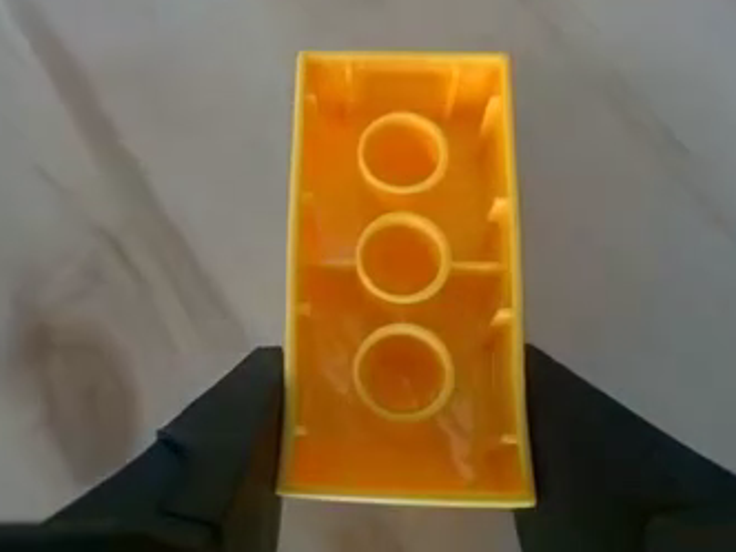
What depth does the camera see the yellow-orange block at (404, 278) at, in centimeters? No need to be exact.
10 cm
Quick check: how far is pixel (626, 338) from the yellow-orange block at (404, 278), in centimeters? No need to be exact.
5 cm
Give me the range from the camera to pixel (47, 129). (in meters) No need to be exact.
0.14 m
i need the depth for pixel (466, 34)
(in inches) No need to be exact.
6 in
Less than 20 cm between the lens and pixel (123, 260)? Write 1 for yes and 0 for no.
1
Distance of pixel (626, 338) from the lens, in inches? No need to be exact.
5 in
